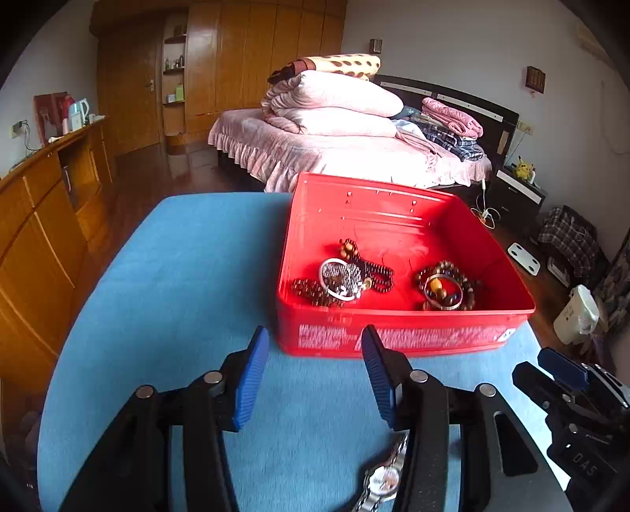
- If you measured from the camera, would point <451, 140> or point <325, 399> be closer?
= point <325, 399>
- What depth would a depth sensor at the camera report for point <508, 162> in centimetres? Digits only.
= 152.6
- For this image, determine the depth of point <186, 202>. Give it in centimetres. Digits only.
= 35.4
